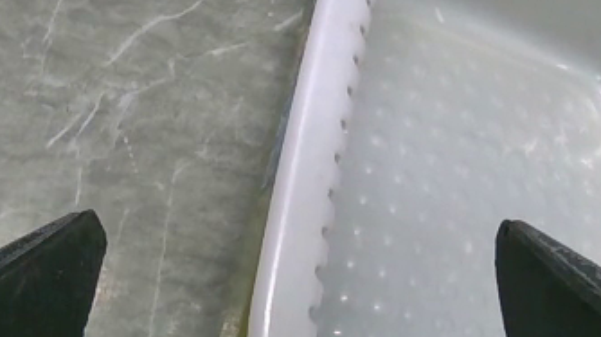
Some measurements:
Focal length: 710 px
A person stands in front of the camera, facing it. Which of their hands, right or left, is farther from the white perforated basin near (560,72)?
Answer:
right
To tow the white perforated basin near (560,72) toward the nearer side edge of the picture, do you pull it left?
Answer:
no
